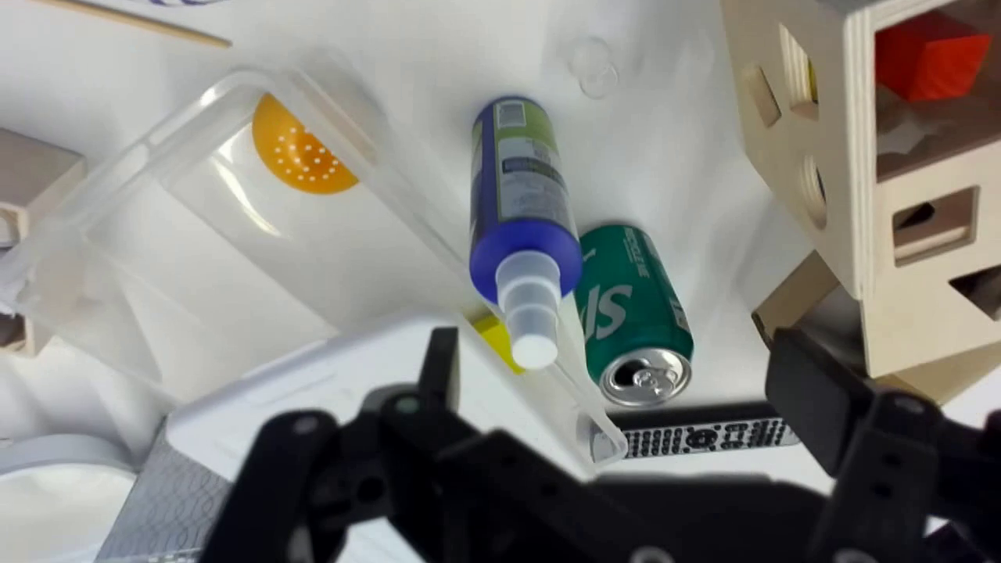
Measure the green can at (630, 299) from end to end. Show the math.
Real size ≈ 12.3 cm
Edges: (617, 224), (649, 406)
Size in pixels = √((649 - 617)² + (406 - 224)²) = 185 px
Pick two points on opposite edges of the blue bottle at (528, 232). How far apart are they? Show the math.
Real size ≈ 4.6 cm
Edges: (471, 231), (576, 234)
Size in pixels = √((576 - 471)² + (234 - 231)²) = 105 px
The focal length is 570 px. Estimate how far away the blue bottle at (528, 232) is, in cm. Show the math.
Distance = focal length × real size / size in pixels = 570 × 4.6 / 105 = 25.0 cm
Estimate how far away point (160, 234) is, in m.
0.395
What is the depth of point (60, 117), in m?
0.339
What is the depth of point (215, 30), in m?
0.310
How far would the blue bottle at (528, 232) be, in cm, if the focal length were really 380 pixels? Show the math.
Distance = focal length × real size / size in pixels = 380 × 4.6 / 105 = 16.6 cm
